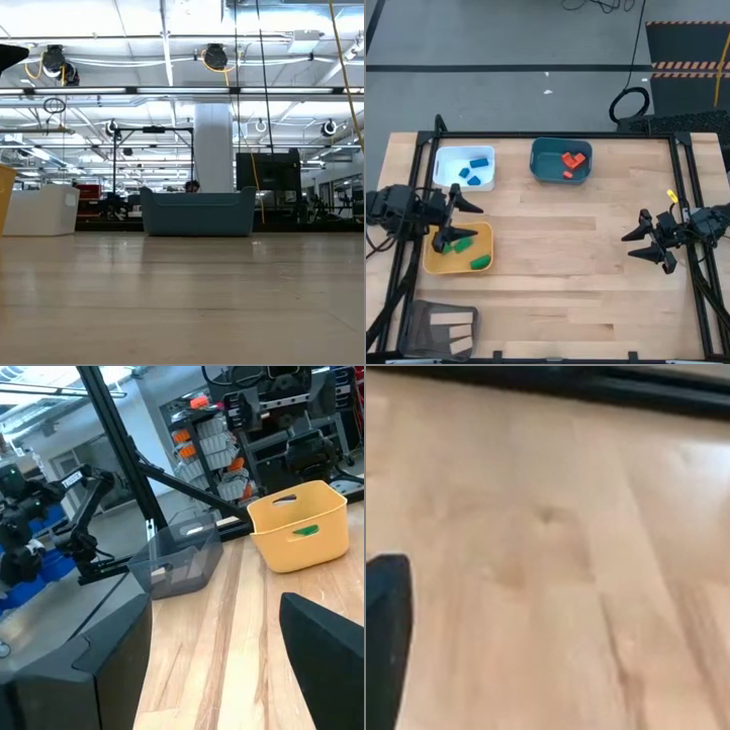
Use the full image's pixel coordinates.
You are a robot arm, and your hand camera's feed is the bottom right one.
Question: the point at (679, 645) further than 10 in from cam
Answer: Yes.

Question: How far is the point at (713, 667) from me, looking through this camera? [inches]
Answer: 18.0 in.

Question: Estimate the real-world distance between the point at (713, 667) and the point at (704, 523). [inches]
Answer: 6.5 in.

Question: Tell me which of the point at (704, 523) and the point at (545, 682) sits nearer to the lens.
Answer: The point at (545, 682).

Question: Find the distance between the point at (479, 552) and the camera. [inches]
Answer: 20.0 in.

